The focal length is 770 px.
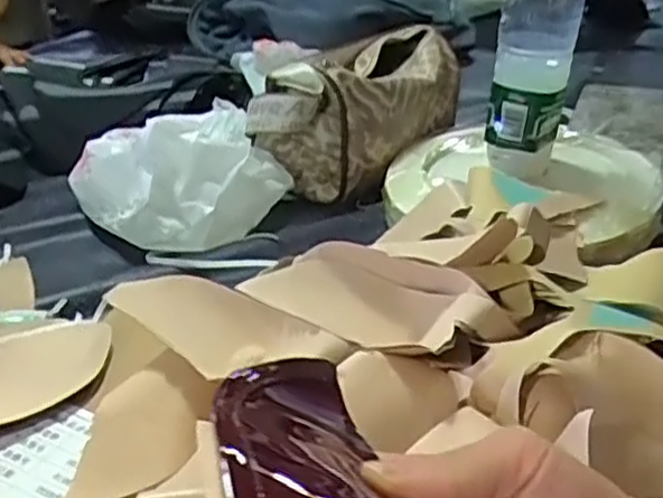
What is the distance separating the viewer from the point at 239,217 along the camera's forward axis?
0.663 m

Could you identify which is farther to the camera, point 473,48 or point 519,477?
point 473,48

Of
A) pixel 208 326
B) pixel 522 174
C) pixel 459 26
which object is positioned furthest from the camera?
pixel 459 26

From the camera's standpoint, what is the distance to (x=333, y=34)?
980 mm

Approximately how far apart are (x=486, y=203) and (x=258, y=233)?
0.618 ft

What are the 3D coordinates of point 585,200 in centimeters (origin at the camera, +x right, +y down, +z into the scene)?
(20.6, -3.9, 62.2)

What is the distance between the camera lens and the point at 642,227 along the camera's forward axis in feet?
1.985

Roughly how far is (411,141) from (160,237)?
27.0cm

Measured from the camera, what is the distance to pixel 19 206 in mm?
755

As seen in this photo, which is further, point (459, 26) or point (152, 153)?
point (459, 26)

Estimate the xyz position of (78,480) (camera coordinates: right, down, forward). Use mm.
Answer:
(-138, 127, 424)

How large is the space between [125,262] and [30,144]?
269 millimetres

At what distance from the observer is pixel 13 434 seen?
1.512 feet

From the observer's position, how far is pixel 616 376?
0.396m

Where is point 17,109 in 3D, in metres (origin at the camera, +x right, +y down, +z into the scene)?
(-0.332, -0.148, 0.824)

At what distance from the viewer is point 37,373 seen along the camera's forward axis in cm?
49.8

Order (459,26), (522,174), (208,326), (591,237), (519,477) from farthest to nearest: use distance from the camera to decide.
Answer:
(459,26) > (522,174) > (591,237) > (208,326) > (519,477)

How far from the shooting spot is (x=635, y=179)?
66.5 centimetres

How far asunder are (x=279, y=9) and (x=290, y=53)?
0.110 metres

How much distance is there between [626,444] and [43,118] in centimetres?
67.3

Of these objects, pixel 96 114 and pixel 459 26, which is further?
pixel 459 26

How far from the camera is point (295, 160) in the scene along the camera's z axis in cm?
72.2

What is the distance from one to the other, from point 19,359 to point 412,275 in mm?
259
